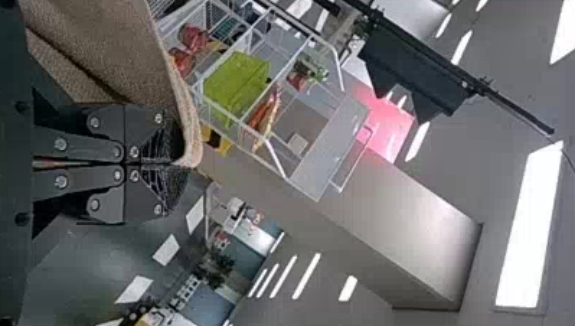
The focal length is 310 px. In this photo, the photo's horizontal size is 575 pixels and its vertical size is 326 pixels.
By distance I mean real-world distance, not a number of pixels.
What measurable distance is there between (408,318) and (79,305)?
389.5 cm

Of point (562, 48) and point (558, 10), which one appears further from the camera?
point (558, 10)

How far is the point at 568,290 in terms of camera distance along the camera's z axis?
1466 mm

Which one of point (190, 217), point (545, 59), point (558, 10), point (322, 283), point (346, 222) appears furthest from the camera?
point (190, 217)

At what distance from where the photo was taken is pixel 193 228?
7842 mm

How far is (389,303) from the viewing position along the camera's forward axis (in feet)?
9.003

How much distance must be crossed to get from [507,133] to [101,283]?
508.0cm

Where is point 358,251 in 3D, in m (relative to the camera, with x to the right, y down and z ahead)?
(0.513, 0.643, 2.257)

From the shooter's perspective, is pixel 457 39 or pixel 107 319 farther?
pixel 457 39

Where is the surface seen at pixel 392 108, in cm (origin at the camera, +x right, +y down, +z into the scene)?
(90.1, -46.3, 265.4)

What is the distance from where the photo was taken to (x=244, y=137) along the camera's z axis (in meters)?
1.571

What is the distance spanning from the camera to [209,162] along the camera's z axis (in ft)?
8.060

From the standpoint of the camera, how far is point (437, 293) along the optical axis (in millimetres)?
2084

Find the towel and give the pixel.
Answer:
(107, 48)

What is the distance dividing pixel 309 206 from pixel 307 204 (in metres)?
0.024

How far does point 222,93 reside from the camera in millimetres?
1507

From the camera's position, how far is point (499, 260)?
6.668 ft

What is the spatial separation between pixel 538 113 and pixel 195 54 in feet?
9.271
